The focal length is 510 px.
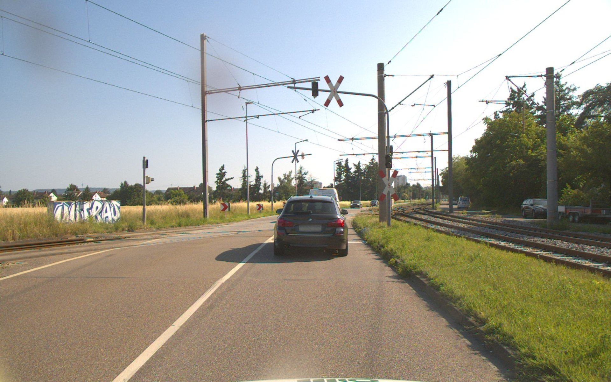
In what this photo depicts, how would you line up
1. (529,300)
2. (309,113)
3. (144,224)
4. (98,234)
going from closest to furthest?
(529,300) → (98,234) → (144,224) → (309,113)

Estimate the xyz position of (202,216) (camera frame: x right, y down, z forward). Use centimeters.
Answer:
(-666, 168, 3164)

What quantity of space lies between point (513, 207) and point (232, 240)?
142 ft

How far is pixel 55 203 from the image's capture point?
2215 centimetres

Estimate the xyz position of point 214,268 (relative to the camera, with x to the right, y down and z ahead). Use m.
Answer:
(-1.95, 1.57, 10.47)

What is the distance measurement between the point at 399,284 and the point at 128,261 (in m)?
5.99

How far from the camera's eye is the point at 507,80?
964 inches

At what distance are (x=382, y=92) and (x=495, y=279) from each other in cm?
1821

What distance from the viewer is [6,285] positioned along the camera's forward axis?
27.6ft

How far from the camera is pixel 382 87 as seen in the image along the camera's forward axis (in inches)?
973

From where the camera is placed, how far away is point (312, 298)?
7.52 m

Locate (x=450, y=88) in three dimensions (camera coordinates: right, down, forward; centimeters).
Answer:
(1388, -943, 5091)

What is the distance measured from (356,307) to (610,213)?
88.2 feet

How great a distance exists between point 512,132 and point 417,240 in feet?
170

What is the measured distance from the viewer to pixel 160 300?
735 centimetres

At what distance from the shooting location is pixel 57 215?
20.1 m

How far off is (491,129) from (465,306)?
53649 mm

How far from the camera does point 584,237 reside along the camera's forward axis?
1875cm

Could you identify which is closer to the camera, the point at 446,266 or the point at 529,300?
the point at 529,300

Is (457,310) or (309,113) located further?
(309,113)

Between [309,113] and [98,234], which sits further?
[309,113]

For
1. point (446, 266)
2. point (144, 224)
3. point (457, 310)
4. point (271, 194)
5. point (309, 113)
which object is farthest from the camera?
point (271, 194)

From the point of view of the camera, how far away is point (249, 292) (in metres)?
7.85
